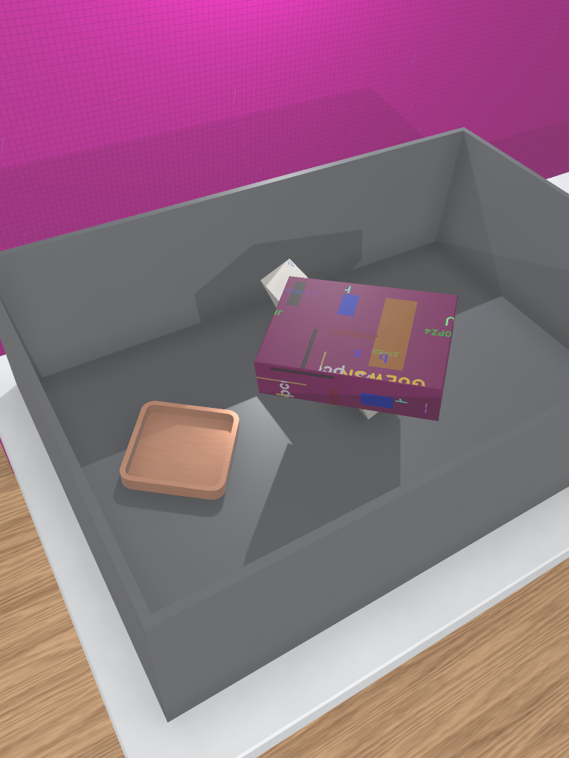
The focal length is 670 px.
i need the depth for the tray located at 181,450 Close to 68.1 centimeters.
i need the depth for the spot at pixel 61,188 Close to 102.3 centimeters.
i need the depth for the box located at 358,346 Close to 59.7 centimeters.
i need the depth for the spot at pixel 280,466 Close to 67.7 centimeters.
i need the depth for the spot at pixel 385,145 Close to 131.7 centimeters.
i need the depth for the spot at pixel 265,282 Close to 74.0 centimeters.
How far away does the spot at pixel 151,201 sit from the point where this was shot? Roughly 112.2 centimeters from the viewpoint.
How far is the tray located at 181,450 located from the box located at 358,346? Straight line: 21.6 centimeters.
